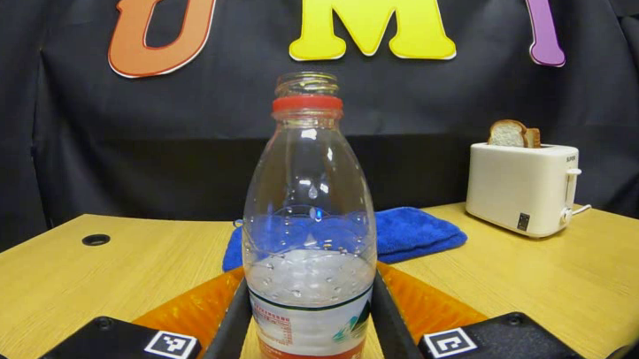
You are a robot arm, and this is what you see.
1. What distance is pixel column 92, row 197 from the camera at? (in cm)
50.0cm.
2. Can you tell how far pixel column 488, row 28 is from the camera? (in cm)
45.8cm.
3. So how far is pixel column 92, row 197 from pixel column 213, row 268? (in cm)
43.3cm.
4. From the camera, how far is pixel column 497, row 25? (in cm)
45.3cm.
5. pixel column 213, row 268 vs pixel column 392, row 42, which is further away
Pixel column 392, row 42.
